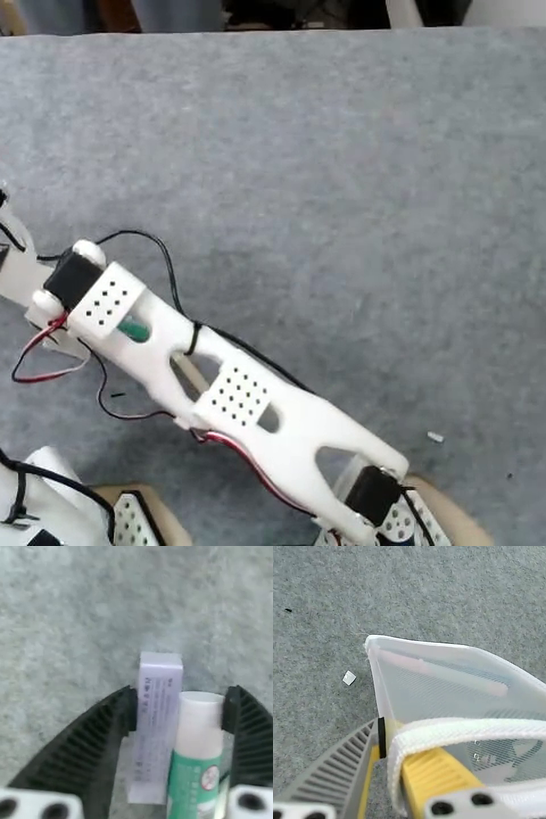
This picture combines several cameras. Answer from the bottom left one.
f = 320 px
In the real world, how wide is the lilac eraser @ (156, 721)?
15 millimetres
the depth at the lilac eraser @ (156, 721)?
119 millimetres
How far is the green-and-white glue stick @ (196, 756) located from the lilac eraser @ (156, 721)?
20 millimetres
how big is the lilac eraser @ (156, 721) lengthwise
62 millimetres
